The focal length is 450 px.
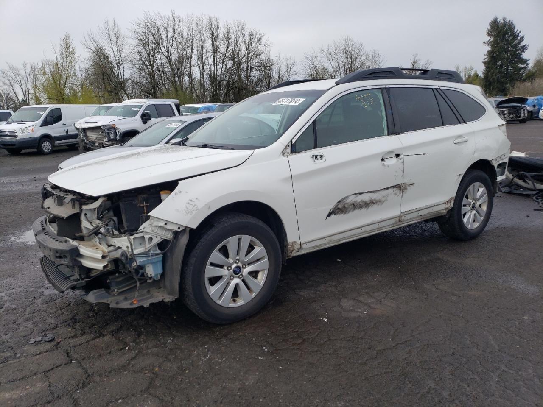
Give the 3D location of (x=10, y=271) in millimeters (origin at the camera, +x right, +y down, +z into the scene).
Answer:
(-2919, 761, 4980)

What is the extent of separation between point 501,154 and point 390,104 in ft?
6.26

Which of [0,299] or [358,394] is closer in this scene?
[358,394]

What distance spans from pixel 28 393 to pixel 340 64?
164 ft

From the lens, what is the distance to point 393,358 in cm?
311

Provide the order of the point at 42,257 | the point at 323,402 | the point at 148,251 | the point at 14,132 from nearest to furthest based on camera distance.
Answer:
the point at 323,402
the point at 148,251
the point at 42,257
the point at 14,132

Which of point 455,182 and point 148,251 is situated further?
point 455,182

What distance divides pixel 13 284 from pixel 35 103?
38867 millimetres

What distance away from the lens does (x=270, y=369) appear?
300cm

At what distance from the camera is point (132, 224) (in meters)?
3.28

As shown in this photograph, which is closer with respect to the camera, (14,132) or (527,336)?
(527,336)

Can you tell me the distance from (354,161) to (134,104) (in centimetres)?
1443

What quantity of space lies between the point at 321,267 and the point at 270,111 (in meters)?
1.76

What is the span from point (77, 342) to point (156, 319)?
24.7 inches

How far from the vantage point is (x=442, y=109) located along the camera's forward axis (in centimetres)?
514

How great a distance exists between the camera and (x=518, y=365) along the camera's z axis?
9.82 ft

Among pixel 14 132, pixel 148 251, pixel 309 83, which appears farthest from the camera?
pixel 14 132

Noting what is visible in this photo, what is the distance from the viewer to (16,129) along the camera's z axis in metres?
18.3

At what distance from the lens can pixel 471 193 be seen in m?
5.37

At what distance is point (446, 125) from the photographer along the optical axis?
5086mm

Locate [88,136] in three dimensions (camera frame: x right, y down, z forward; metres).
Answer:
(-6.64, -2.43, 16.19)

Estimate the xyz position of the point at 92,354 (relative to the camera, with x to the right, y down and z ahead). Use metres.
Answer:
(-1.29, 1.09, 3.21)

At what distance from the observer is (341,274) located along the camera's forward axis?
466 centimetres
